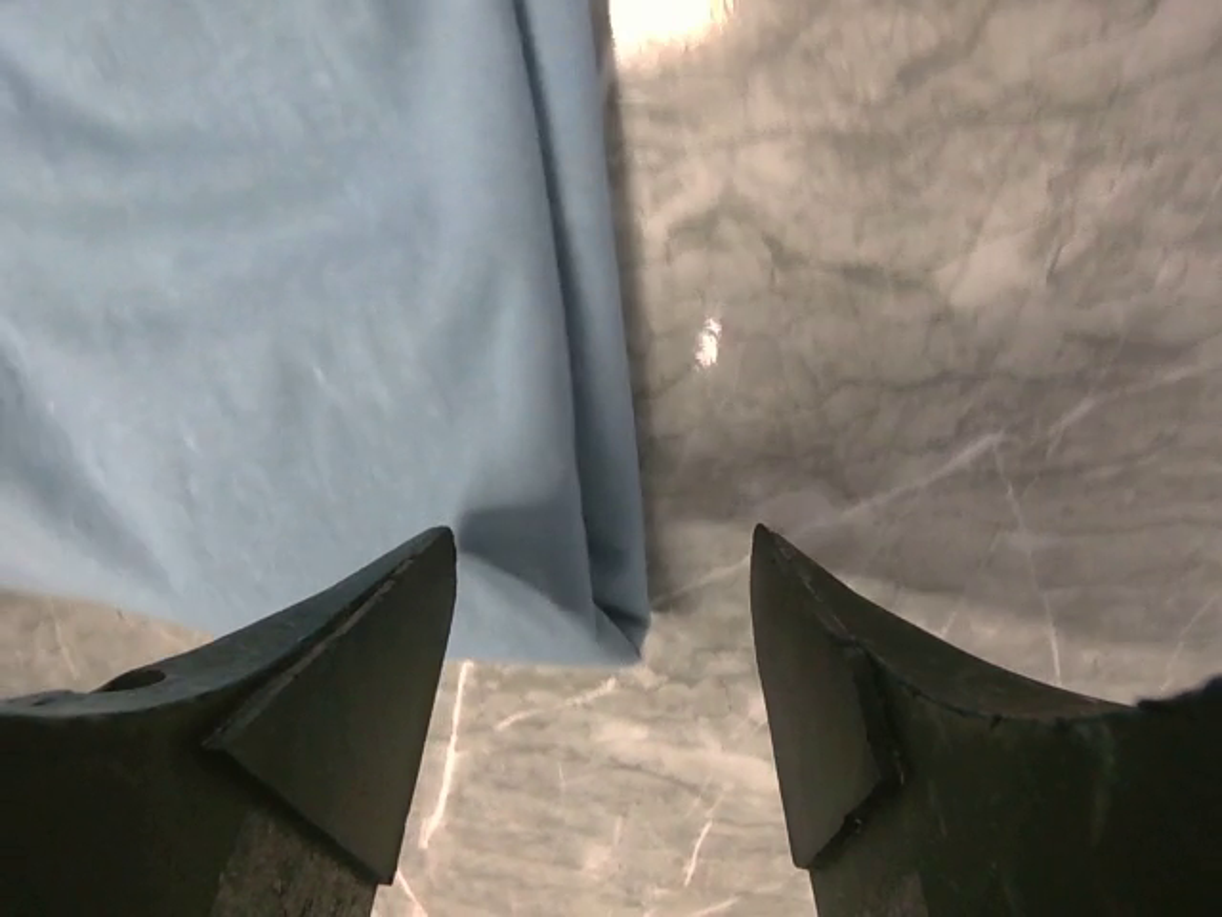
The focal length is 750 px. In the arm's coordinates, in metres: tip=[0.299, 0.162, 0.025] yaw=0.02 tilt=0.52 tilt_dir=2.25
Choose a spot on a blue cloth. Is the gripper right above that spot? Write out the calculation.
Blue cloth: at (312, 323)
Where the gripper would land: (613, 528)
Offset right in the picture ≈ -0.059 m
Offset up in the picture ≈ 0.040 m
Picture right, in the arm's axes = (cos(yaw), sin(yaw)) = (cos(0.02), sin(0.02)) = (1.000, 0.020)
Picture up, in the arm's axes = (-sin(yaw), cos(yaw)) = (-0.020, 1.000)
Move = offset right · picture right + offset up · picture up = -0.059 · (1.000, 0.020) + 0.040 · (-0.020, 1.000) = (-0.060, 0.039) m
New position = tip + move = (0.299, 0.162) + (-0.060, 0.039) = (0.239, 0.201) m
Distance to move = √((-0.060)² + 0.039²) = 0.072 m
Lined up (within 0.02 m)? 0.072 ≥ 0.02, so no
